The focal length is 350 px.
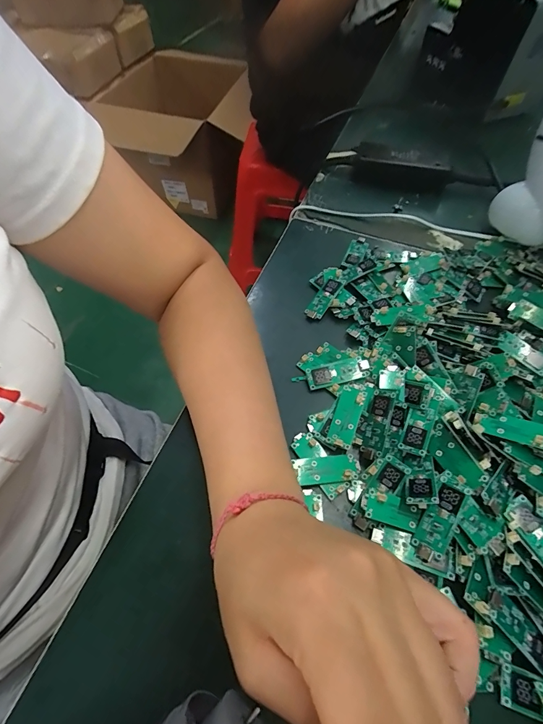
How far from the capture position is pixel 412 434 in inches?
9.99

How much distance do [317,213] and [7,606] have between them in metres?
0.45

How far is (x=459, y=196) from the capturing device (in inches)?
17.04

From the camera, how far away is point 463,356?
0.28 meters

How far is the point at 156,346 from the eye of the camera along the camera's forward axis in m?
0.49

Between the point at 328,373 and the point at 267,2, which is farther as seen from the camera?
the point at 267,2

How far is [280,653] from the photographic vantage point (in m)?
0.12

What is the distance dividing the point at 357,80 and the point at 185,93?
1.16 meters

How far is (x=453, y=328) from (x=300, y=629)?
0.27 m

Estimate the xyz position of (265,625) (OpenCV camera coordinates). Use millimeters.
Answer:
(-2, 86, 115)

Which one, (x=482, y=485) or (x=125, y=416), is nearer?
(x=482, y=485)

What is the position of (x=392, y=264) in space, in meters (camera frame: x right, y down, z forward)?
(0.127, -0.102, 0.369)

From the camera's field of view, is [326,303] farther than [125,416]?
No

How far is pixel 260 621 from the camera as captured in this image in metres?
0.12

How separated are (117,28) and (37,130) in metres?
1.77

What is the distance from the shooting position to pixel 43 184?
17.4 centimetres

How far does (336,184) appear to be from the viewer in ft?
1.50

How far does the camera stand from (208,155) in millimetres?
1261

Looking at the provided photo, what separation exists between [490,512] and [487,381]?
90 mm

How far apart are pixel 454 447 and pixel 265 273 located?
23.9cm

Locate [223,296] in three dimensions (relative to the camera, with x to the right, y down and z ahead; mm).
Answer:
(-36, -49, 263)

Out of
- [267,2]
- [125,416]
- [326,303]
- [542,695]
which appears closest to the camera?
[542,695]

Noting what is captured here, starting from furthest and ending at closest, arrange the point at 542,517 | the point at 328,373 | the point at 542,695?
the point at 328,373 > the point at 542,517 > the point at 542,695
